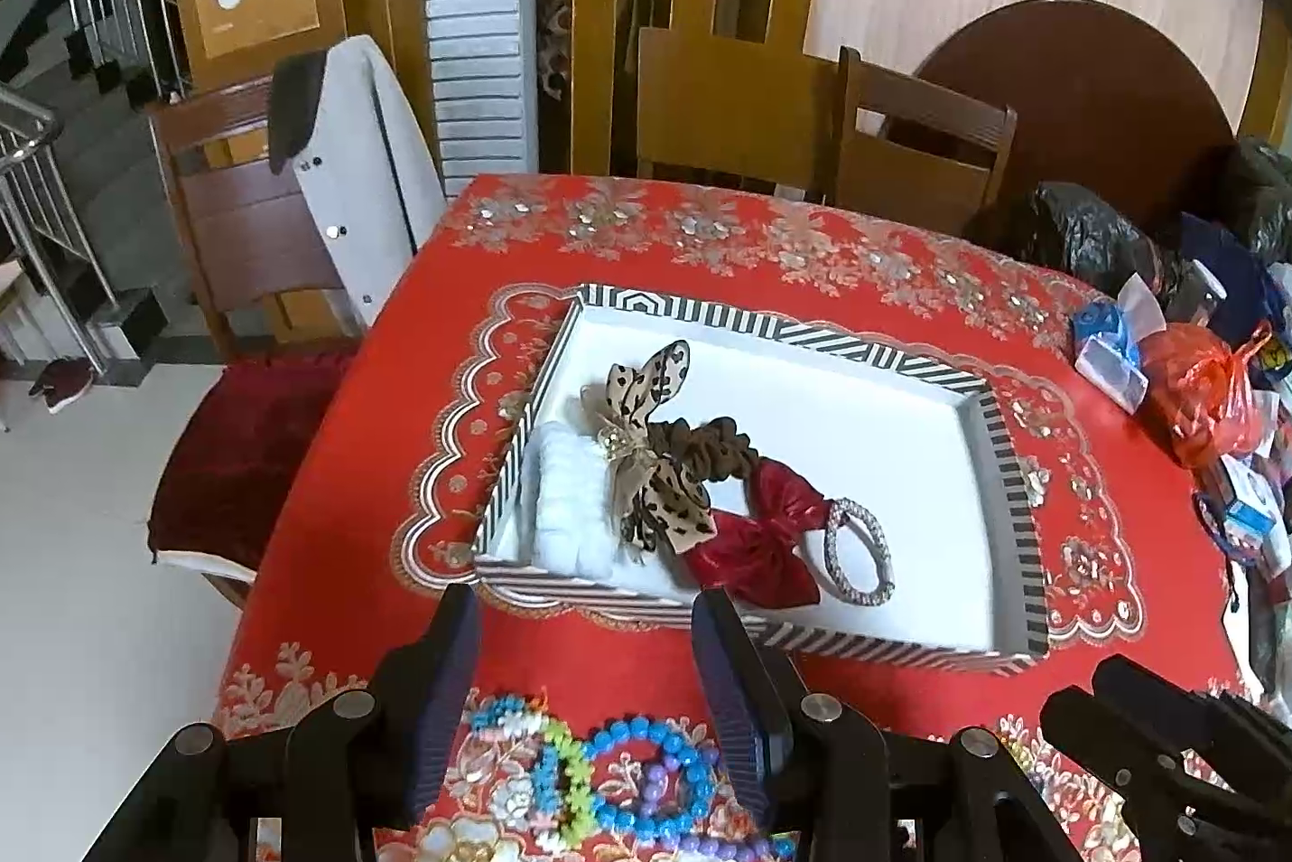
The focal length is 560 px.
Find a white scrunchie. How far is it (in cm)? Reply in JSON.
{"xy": [568, 533], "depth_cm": 27.0}
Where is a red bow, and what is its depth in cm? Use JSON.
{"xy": [753, 562], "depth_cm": 27.3}
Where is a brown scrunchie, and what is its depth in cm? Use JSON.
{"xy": [708, 452], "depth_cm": 32.0}
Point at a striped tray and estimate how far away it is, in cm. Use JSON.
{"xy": [884, 427], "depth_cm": 35.7}
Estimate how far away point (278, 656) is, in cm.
25.7
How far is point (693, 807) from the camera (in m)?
0.213
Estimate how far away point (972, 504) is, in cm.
32.1
